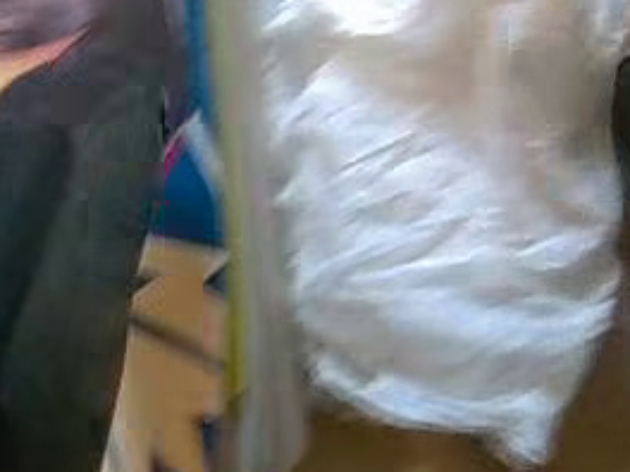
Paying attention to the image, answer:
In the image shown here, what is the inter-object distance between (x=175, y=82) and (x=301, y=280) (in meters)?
0.027

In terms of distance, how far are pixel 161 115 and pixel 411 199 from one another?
2.9 cm

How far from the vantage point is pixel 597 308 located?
96 millimetres

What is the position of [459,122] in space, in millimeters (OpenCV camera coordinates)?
(15, -12, 98)

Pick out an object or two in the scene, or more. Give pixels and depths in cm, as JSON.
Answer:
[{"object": "crumpled white paper wad", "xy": [445, 139], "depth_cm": 9.9}]

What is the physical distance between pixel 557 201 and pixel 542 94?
11mm

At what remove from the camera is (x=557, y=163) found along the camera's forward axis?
96mm

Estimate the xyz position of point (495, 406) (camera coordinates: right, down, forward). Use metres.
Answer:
(0.019, 0.018, 0.100)

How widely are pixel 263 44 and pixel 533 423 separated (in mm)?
51

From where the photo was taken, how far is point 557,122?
0.097 meters

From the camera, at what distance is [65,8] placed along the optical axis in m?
0.116

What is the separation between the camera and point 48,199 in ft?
0.215

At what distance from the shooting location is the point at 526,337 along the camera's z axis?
0.319 ft

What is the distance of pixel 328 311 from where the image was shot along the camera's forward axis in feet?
0.338

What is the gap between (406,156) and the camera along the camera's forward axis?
100 millimetres
